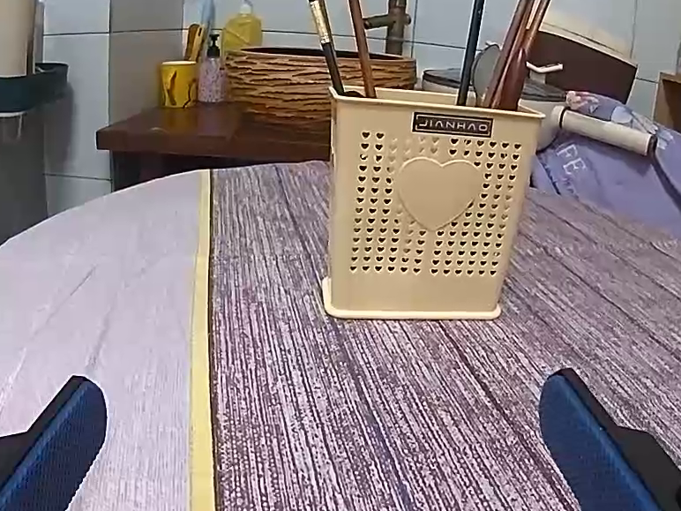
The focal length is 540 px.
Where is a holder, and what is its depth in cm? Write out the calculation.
Position in the image: (430, 183)
Endpoints: (331, 201), (520, 210)
Size in the image = sqrt((520 - 331)^2 + (210 - 201)^2) = 189 px
True size: about 13.1 cm
Distance from the camera = focal length * true size / size in the image = 540 * 13.1 / 189 = 37.4 cm
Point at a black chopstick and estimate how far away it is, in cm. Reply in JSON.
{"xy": [474, 32], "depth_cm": 38.9}
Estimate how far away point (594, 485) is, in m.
0.081
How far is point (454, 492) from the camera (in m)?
0.229
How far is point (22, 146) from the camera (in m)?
0.937
